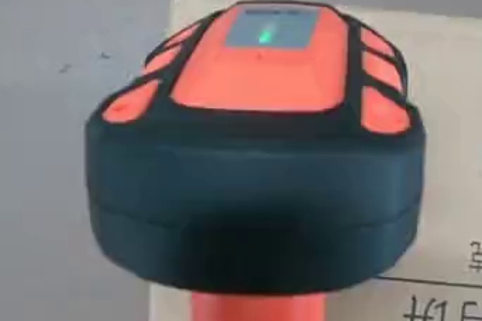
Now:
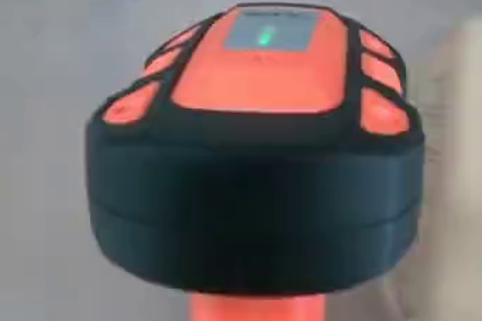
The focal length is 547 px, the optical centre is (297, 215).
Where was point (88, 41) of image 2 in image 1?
out of view
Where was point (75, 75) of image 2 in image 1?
out of view
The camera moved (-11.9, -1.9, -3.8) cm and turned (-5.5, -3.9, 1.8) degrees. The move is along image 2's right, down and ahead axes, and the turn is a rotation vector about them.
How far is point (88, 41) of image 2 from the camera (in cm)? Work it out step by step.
In image 1: out of view, so can't triangulate
Estimated depth ~ 47.5 cm
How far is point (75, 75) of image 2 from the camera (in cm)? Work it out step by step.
In image 1: out of view, so can't triangulate
Estimated depth ~ 48.0 cm
